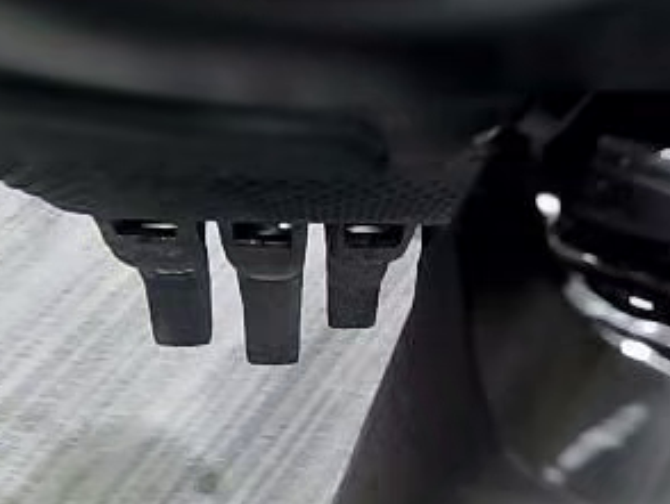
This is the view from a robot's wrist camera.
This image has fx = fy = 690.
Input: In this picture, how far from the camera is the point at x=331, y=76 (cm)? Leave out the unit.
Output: 6.2
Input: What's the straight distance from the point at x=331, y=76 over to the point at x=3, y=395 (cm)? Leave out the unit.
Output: 59.7
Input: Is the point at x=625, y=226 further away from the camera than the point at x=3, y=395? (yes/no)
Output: no
